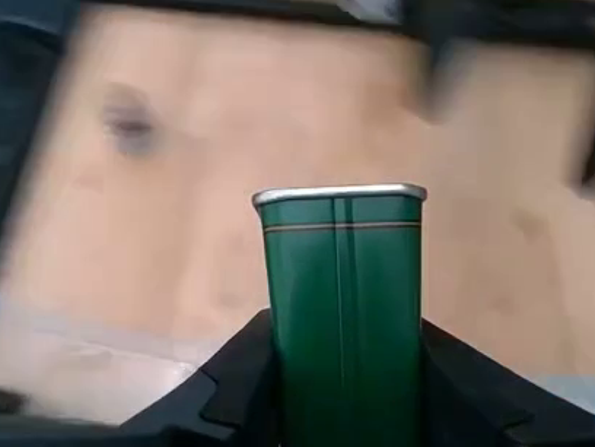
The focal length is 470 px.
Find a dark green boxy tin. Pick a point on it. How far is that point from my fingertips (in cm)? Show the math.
Where the fingertips would meet: pixel (337, 338), depth ≈ 11.0 cm
Dark green boxy tin: pixel (340, 230), depth ≈ 8.3 cm
Forward = object depth − fingertip depth = 8.3 − 11.0 = -2.7 cm
Right of the fingertips ≈ -0.2 cm
Down from the fingertips ≈ -2.4 cm
Total distance = √(forward² + right² + down²) = √((-2.7)² + (-0.2)² + (-2.4)²) = 3.6 cm
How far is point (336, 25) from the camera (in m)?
0.520
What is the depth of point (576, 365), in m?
0.393
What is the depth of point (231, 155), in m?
0.452
